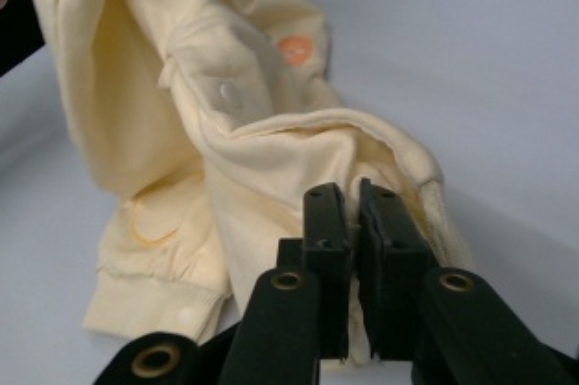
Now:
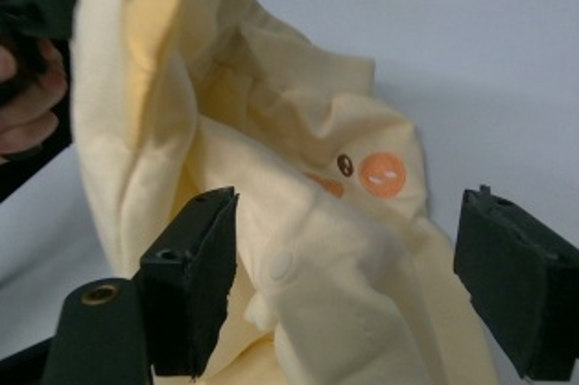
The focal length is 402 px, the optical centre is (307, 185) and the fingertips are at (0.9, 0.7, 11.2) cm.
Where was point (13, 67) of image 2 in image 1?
out of view
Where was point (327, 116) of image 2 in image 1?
out of view
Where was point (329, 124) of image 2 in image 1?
[253, 5]
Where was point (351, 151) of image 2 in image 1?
[272, 33]
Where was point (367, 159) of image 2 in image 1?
[284, 40]
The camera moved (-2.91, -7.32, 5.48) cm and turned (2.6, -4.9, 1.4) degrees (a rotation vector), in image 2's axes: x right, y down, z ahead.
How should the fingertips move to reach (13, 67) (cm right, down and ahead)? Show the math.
In image 1: out of view, so can't triangulate
Depth by eye ≈ 20.7 cm
Right of the camera ≈ -15.3 cm
Down from the camera ≈ -6.2 cm
Offset = (right, down, depth) - fingertips = (-15.3, -6.2, 20.7) - (0.9, 0.7, 11.2) = (-16.2, -6.9, 9.5) cm
Between the fingers? no
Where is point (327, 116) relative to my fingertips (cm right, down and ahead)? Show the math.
In image 1: out of view, so can't triangulate
Depth by eye ≈ 23.8 cm
Right of the camera = (x - centre x) * depth / focal length = (327 - 307) * 23.8 / 402 = 1.2 cm
Down from the camera = (y - centre y) * depth / focal length = (116 - 185) * 23.8 / 402 = -4.1 cm
Offset = (right, down, depth) - fingertips = (1.2, -4.1, 23.8) - (0.9, 0.7, 11.2) = (0.3, -4.8, 12.6) cm
Between the fingers? no
